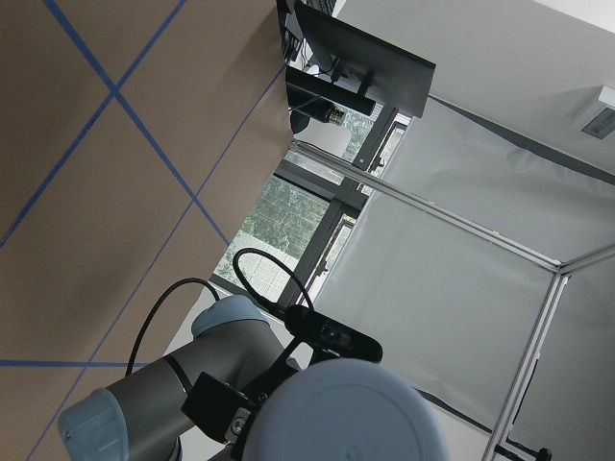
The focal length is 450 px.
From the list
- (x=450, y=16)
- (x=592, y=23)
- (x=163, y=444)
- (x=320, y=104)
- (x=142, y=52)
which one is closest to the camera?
(x=163, y=444)

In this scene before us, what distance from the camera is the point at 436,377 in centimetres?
252.7

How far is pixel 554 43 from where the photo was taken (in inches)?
86.42

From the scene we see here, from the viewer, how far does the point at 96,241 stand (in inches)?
28.43

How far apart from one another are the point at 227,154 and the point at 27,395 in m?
0.608

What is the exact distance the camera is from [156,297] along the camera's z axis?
104.2 centimetres

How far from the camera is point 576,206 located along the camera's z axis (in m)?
2.891

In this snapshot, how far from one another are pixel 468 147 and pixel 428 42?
0.783 metres

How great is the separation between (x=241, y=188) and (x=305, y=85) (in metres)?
0.324

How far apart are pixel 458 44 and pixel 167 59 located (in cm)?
224.7

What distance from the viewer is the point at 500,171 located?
2965 millimetres

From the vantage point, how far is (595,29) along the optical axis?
6.624 ft

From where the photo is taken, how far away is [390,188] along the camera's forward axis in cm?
139.7

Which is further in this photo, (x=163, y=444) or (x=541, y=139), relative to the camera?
(x=541, y=139)

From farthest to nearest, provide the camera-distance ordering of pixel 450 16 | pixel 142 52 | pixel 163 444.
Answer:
pixel 450 16, pixel 142 52, pixel 163 444

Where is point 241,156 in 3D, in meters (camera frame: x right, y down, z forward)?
(-0.165, -0.192, 1.119)

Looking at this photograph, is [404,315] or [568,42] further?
[404,315]

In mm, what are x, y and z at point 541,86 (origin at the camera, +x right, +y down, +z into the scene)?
(1319, -821, 2509)

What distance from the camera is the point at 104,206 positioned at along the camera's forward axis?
69.7cm

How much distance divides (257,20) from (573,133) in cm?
258.5

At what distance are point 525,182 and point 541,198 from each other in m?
0.142

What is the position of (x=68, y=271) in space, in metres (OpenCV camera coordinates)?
(-0.370, 0.060, 0.690)

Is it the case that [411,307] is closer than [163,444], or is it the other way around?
[163,444]
